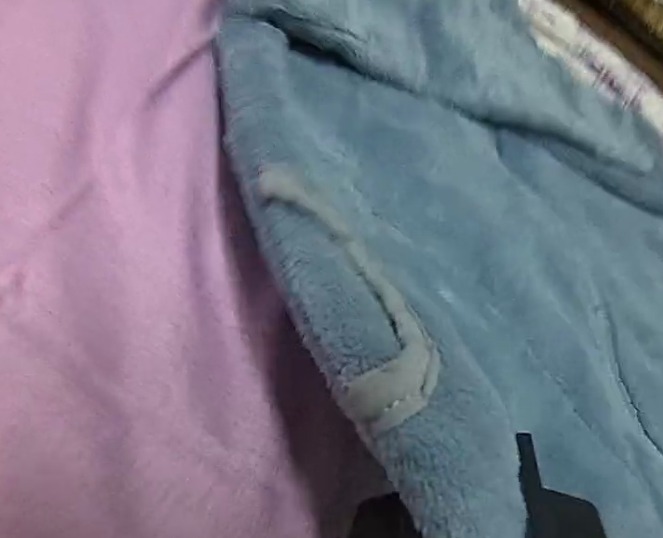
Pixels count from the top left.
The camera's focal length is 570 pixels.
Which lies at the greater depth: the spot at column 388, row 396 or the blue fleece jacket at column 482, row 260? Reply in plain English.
Of the spot at column 388, row 396 and the blue fleece jacket at column 482, row 260, the one with the larger depth is the blue fleece jacket at column 482, row 260.
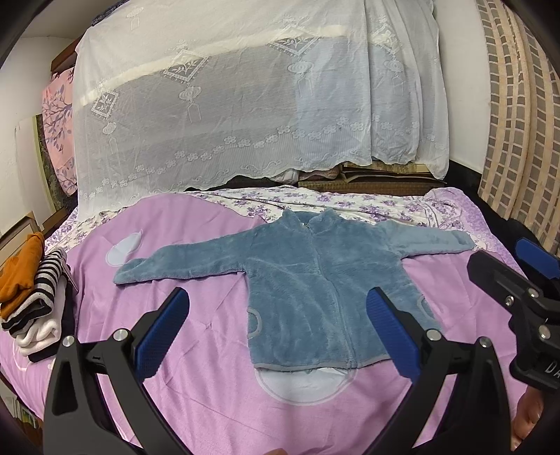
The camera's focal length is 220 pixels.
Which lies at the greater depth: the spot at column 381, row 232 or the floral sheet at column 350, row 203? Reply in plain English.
Of the spot at column 381, row 232 and the floral sheet at column 350, row 203, the one with the larger depth is the floral sheet at column 350, row 203.
